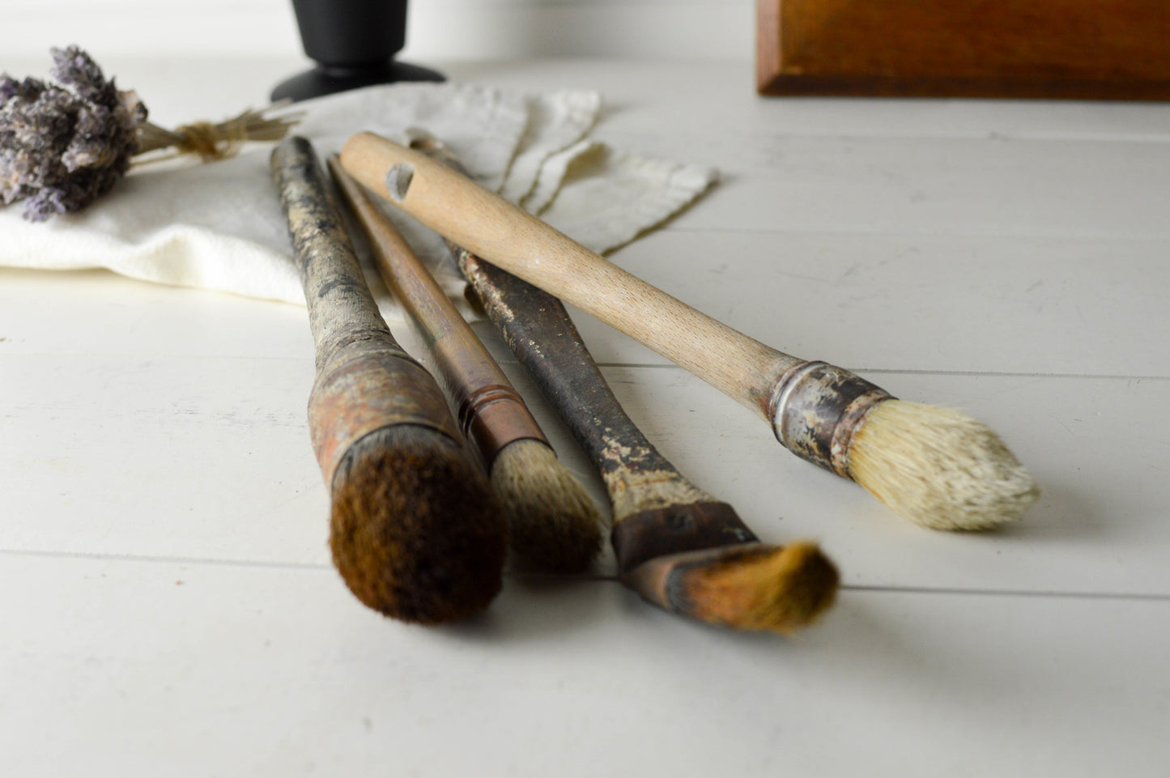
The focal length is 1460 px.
- What's the actual width across the brown bristle @ (417, 525)?
- 5.0 cm
- How far should the jaws open to grab the white bristle @ (940, 468)?
- 3.2 cm
- How wide must the gripper open to fit around the wooden brush handle @ (565, 269)?
- 1.8 cm
- depth from camera for the dark stained brush handle @ (602, 426)
- 43.6 cm
